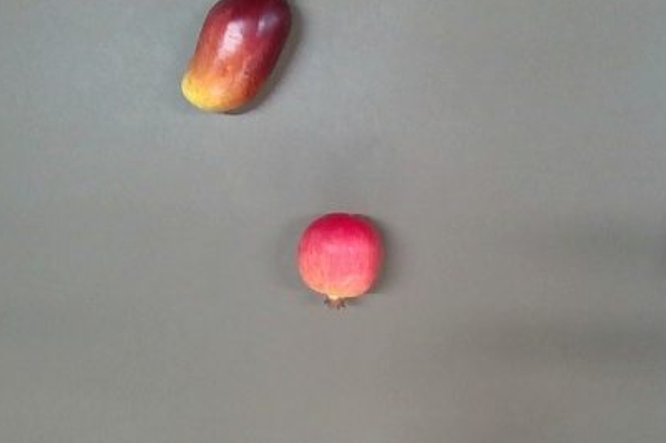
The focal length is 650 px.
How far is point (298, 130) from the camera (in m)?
0.606
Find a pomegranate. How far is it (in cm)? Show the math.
Location: (339, 251)
Opposite edges: (309, 286), (371, 224)
Size in pixels = sqrt((371 - 309)^2 + (286 - 224)^2) = 88 px
True size: about 7.8 cm
Distance from the camera = focal length * true size / size in pixels = 650 * 7.8 / 88 = 57.6 cm
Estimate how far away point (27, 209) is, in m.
0.632
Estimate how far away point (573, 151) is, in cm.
60.3
